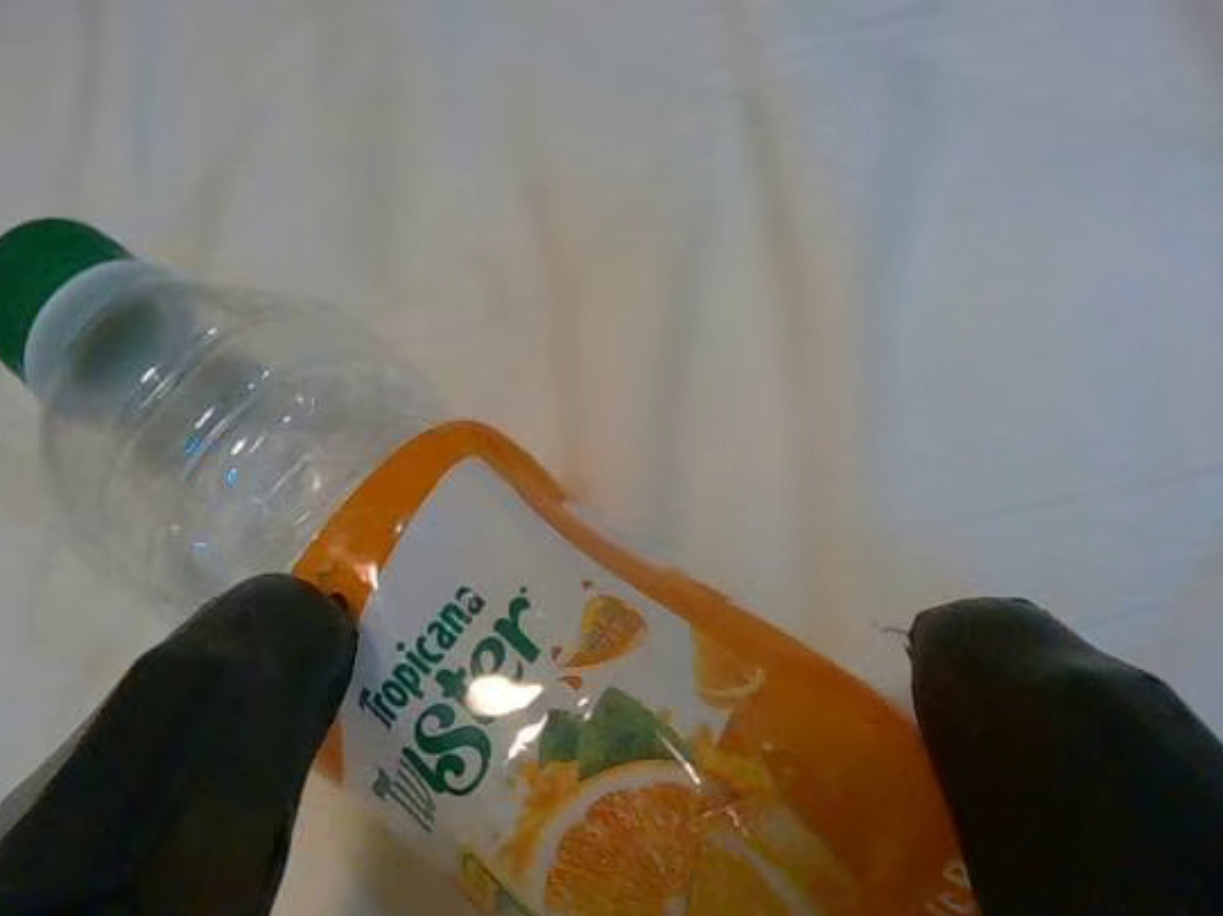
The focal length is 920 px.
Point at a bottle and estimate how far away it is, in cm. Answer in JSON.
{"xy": [668, 792], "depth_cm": 9.2}
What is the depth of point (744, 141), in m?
0.174
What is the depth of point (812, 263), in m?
0.158
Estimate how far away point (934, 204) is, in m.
0.156
